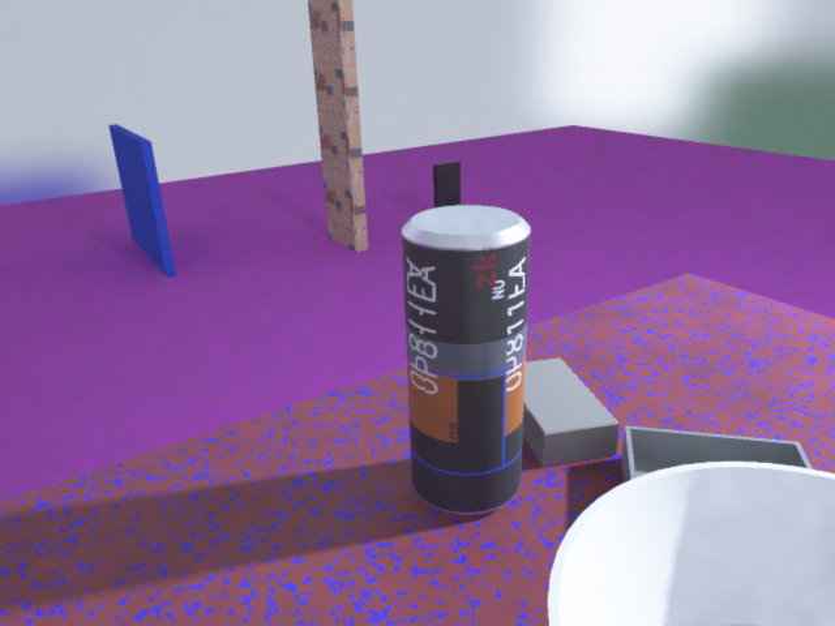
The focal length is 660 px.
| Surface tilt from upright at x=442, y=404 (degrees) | 0° |
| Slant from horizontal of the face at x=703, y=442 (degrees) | 89° |
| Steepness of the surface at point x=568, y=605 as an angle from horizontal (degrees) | 69° |
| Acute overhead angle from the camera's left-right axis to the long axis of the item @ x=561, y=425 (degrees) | 78° |
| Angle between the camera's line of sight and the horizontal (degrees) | 23° |
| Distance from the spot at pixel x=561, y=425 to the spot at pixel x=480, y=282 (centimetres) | 11 centimeters |
